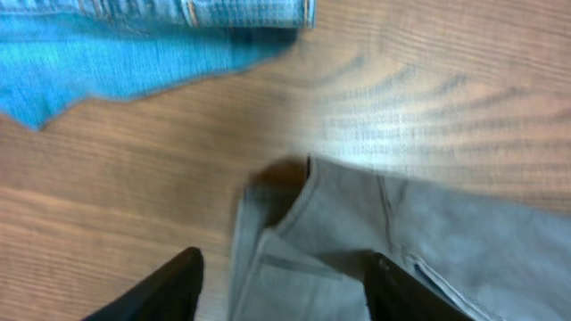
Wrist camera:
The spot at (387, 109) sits 17.5 cm from the camera.
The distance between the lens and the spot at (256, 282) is 16.7 cm.
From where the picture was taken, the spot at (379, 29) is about 17.5 cm away.
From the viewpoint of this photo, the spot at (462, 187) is 17.5 cm away.
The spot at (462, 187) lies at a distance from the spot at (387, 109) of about 6.6 cm.
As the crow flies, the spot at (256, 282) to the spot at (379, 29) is 16.7 cm.
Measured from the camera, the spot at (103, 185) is 17.6 cm away.
